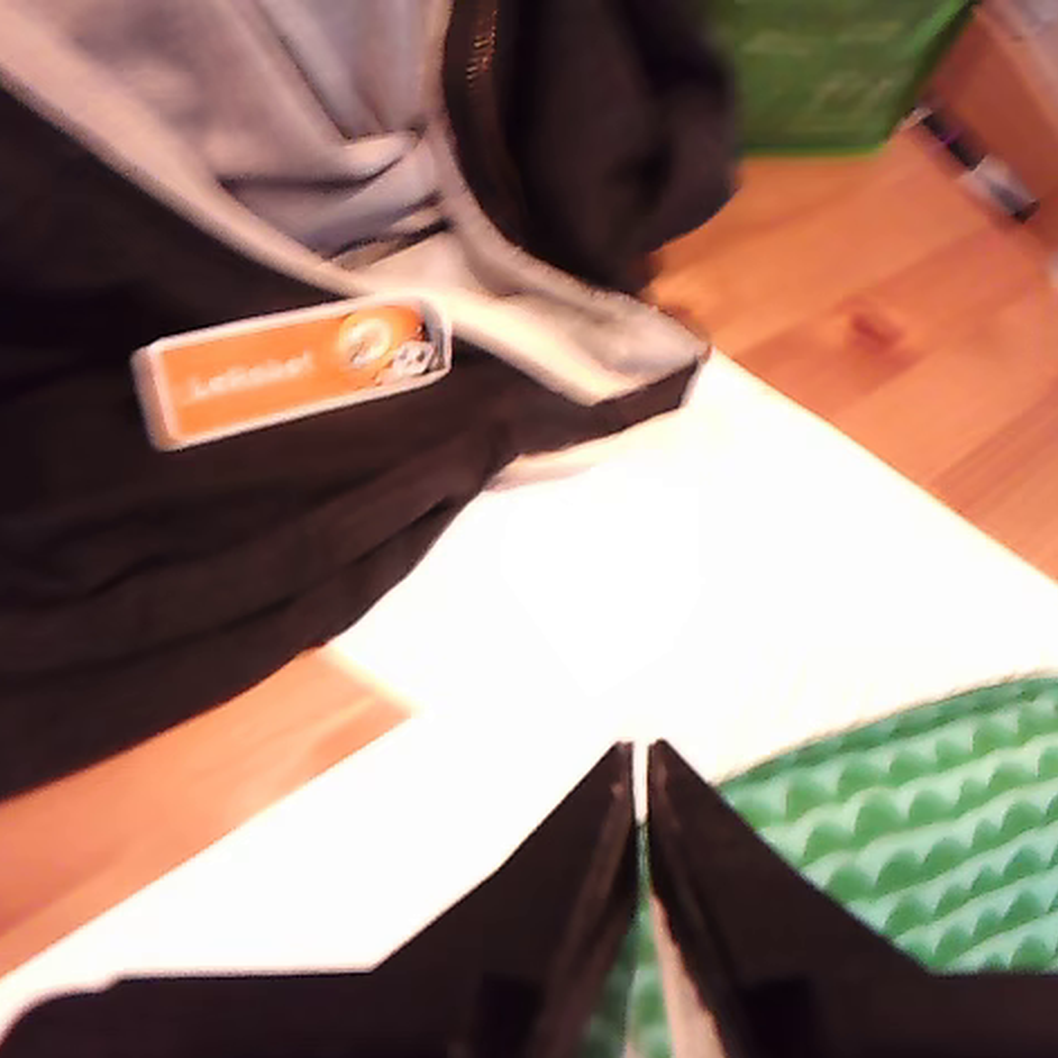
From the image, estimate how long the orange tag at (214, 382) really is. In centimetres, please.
Best guess, 10.3 centimeters.
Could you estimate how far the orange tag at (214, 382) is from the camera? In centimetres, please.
Somewhere near 31.6 centimeters.
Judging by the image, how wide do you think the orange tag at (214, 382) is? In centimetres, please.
Maybe 3.3 centimeters.
